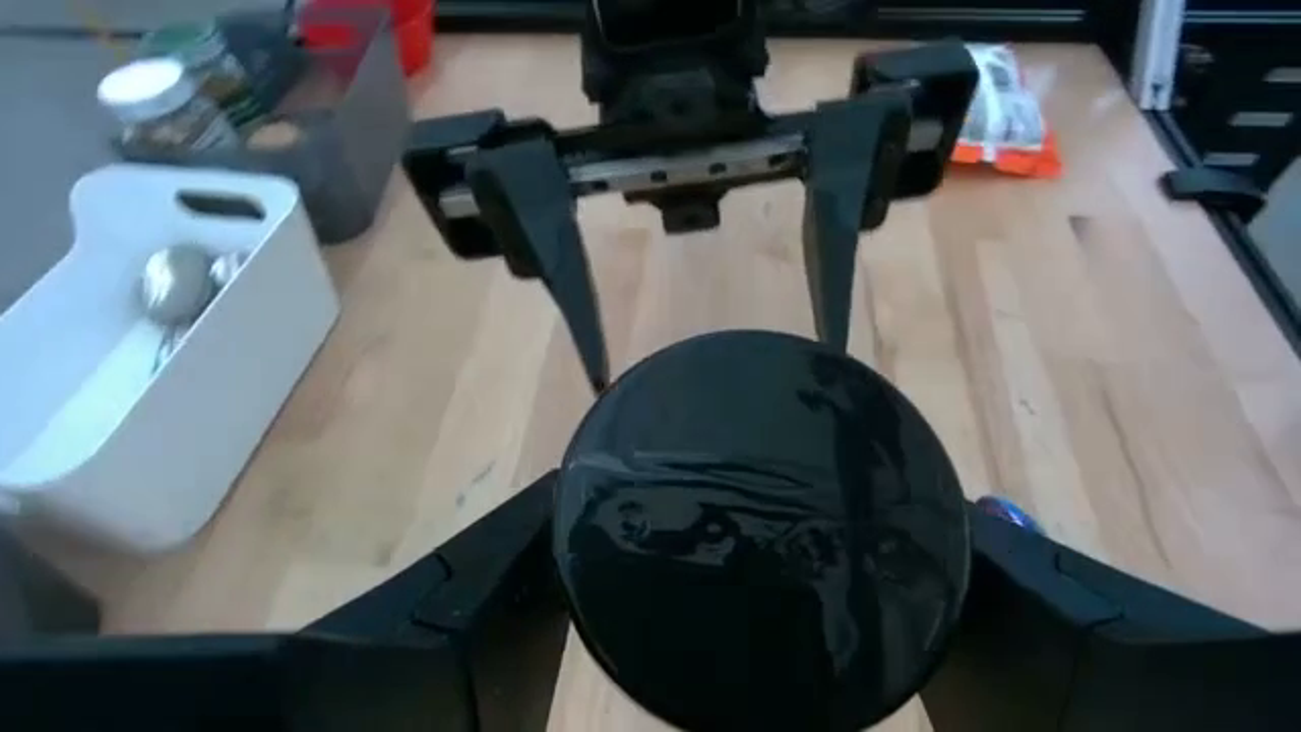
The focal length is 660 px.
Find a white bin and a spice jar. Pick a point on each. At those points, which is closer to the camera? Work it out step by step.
White bin: at (129, 440), depth: about 26.9 cm
Spice jar: at (151, 98), depth: about 37.2 cm
Depths: 26.9 < 37.2
Closer: white bin
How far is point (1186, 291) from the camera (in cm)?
39.5
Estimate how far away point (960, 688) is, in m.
0.077
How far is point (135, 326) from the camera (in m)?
0.405
